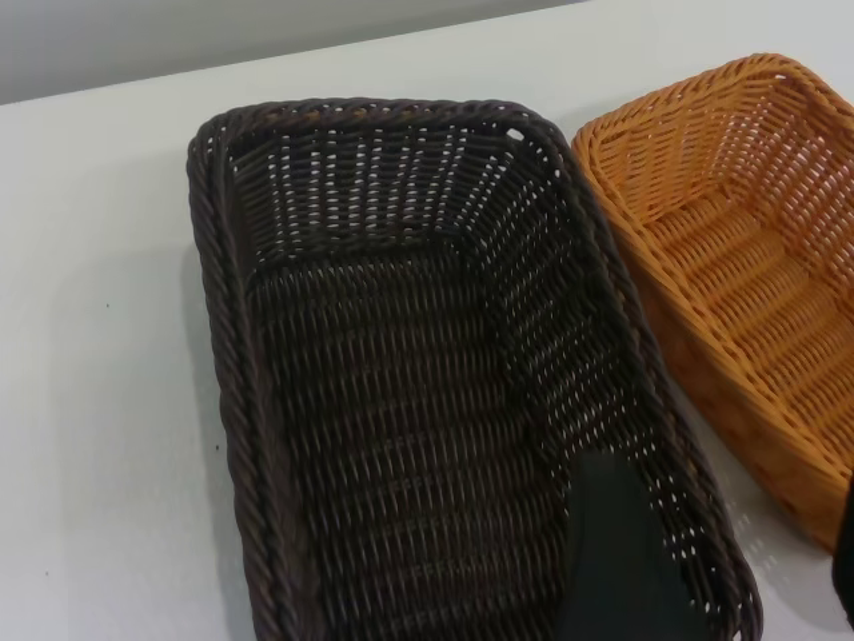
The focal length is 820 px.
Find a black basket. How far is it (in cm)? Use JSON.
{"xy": [441, 389], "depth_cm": 45.9}
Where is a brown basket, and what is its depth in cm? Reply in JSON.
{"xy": [747, 254], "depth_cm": 56.0}
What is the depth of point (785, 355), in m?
0.52
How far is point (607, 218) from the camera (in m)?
0.45
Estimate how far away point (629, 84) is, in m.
0.64
